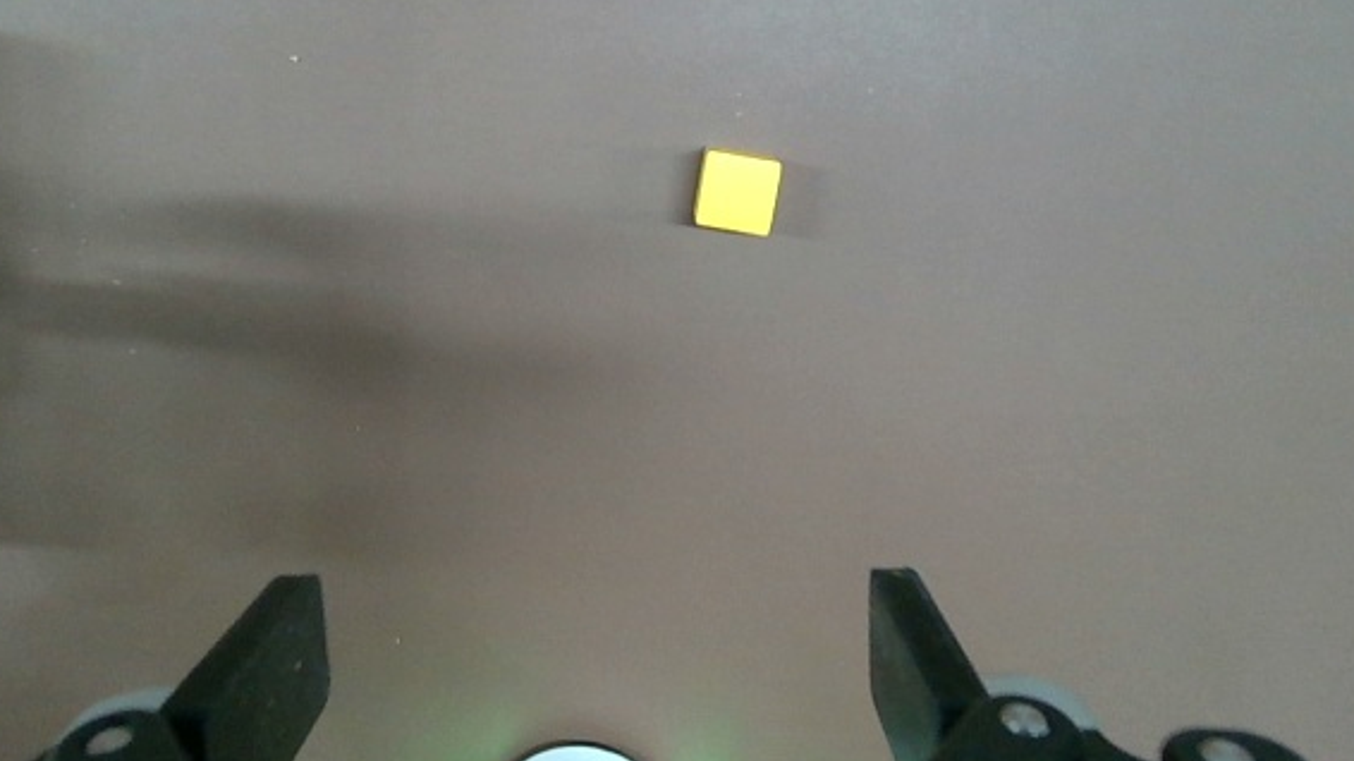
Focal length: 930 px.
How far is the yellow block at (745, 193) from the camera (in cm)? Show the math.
Real size ≈ 5.1 cm
Edges: (700, 186), (776, 199)
Size in pixels = √((776 − 700)² + (199 − 186)²) = 77 px
Distance = focal length × real size ÷ size in pixels = 930 × 5.1 ÷ 77 = 61.6 cm
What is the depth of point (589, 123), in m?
0.656
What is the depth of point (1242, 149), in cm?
64.4
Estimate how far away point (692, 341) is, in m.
0.682
